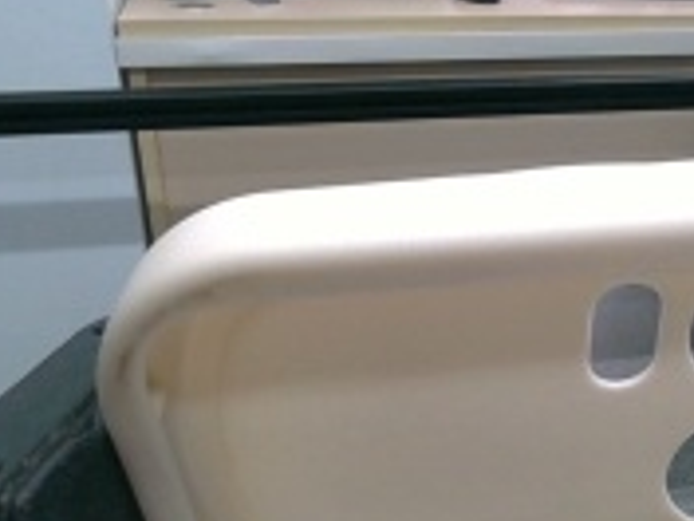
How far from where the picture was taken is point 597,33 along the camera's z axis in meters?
1.307

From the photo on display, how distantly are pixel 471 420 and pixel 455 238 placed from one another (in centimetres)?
2.1

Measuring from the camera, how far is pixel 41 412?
0.077 metres

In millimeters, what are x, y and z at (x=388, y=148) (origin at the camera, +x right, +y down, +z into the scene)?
(71, -180, 1384)

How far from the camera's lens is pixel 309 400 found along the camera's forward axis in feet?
0.253

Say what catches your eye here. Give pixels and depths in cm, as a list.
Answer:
- cream phone case [577, 471]: 8.0 cm

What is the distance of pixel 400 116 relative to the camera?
1.017 m

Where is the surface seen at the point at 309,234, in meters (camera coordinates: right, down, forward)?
(-0.003, -0.002, 0.065)

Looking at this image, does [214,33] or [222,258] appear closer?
[222,258]

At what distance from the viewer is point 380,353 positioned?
0.075m

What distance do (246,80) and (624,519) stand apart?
123.5cm

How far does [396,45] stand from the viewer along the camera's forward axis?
127.1 centimetres

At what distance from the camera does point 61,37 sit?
122.7 cm

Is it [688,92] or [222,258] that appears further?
[688,92]

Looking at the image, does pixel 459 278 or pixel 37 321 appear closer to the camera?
pixel 459 278

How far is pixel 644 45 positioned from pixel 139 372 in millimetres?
1392

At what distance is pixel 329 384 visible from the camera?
0.076 m

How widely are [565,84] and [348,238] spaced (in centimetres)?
101.5
